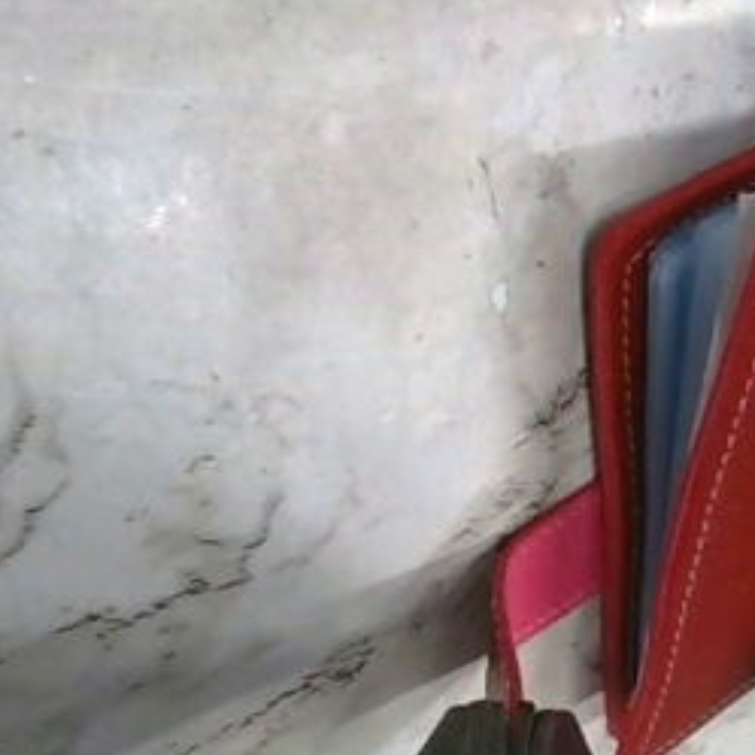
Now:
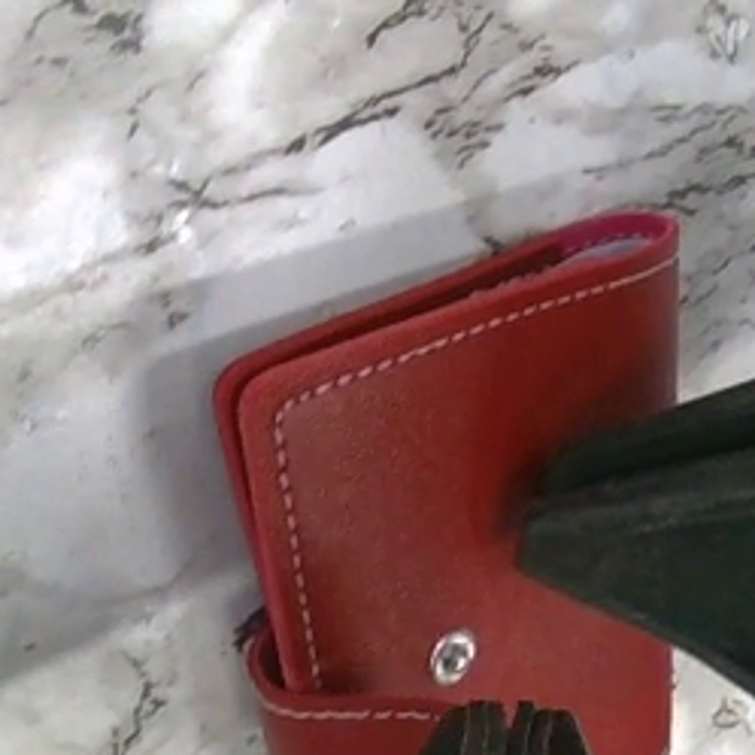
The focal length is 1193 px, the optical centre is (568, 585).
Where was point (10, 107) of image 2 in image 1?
out of view
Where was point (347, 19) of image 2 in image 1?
out of view
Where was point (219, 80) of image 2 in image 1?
out of view
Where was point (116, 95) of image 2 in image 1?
out of view
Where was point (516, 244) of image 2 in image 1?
out of view
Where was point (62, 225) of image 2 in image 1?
out of view
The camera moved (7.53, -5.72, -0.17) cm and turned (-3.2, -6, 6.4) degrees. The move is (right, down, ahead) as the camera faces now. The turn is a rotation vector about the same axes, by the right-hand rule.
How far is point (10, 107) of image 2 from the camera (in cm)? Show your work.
Match in image 1: out of view, so can't triangulate
Depth ~ 12.1 cm
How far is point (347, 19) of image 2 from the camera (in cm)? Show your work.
Match in image 1: out of view, so can't triangulate
Depth ~ 14.2 cm
